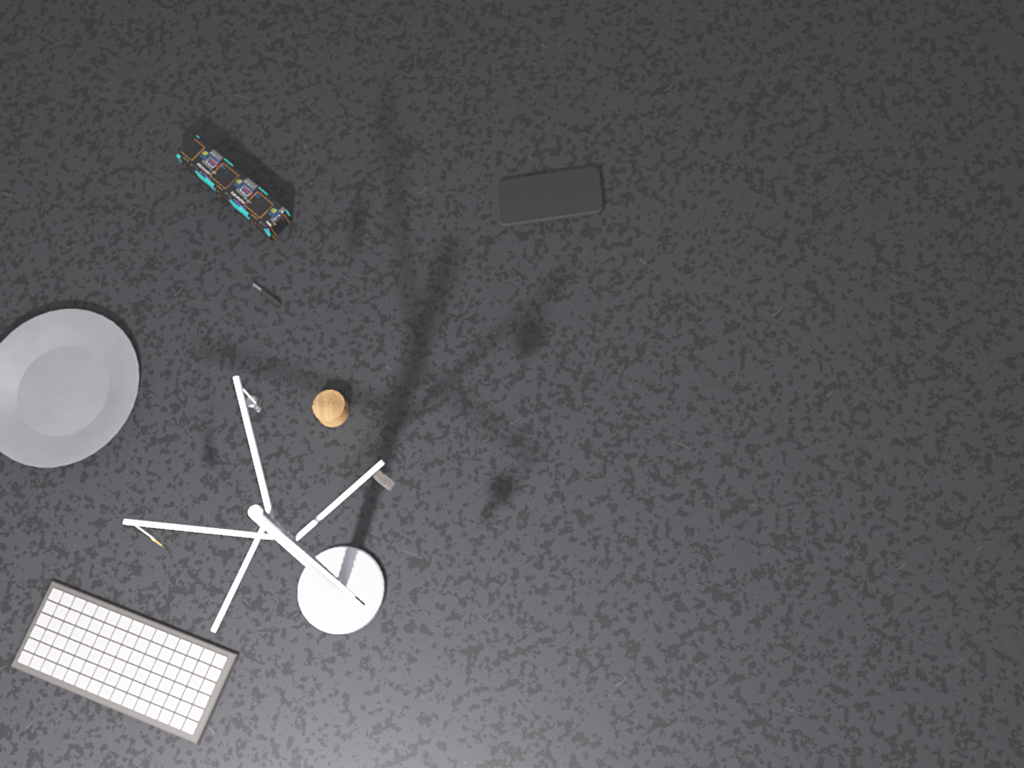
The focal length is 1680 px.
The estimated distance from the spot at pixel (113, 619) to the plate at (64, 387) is 1.2 feet.
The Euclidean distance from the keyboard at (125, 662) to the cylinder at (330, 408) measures 1.5 feet.
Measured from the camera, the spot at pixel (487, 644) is 7.4 feet away.
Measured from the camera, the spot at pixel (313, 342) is 8.1 feet away.
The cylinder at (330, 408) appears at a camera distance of 7.8 feet.
